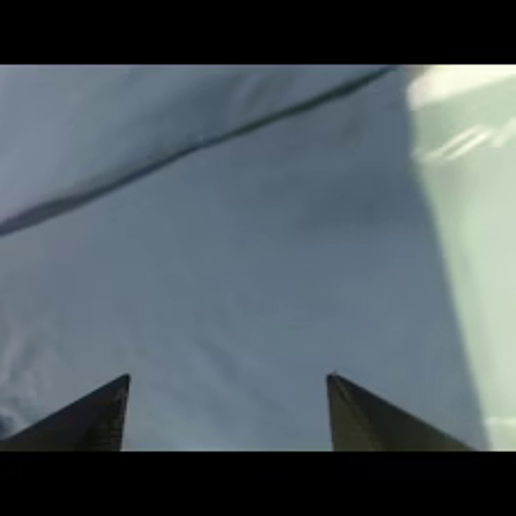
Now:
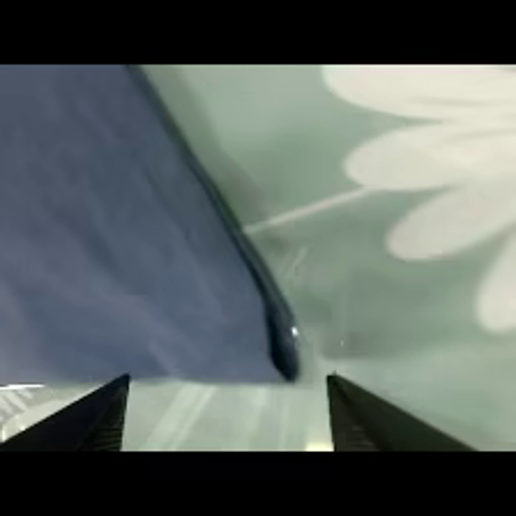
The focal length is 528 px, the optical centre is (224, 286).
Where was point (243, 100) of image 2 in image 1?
[498, 326]
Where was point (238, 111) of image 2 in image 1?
[491, 331]
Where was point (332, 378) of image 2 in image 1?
on the gripper
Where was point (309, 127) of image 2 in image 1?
out of view
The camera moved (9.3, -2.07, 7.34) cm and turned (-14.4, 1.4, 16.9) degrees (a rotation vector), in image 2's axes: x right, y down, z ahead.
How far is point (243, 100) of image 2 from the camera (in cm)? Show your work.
In image 1: (498, 326)
Lens distortion: small
With the camera's turn undone = (498, 326) rotated by (14.4, -1.4, -16.9) degrees = (470, 113)
Parallax in x = 470 - 243 = 227 px
Pixels from centre = 470 - 224 = 246 px
Depth = (focal length * move right - pixels from centre * move ahead) / parallax = (528 * 9.3 - 246 * 7.34) / 227 = (4910.4 - 1805.64) / 227 = 3104.76 / 227 = 13.7 cm
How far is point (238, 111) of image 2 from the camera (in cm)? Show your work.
In image 1: (491, 331)
Lens distortion: small
With the camera's turn undone = (491, 331) rotated by (14.4, -1.4, -16.9) degrees = (464, 120)
Parallax in x = 464 - 238 = 226 px
Pixels from centre = 464 - 224 = 240 px
Depth = (focal length * move right - pixels from centre * move ahead) / parallax = (528 * 9.3 - 240 * 7.34) / 226 = (4910.4 - 1761.6) / 226 = 3148.8 / 226 = 13.9 cm
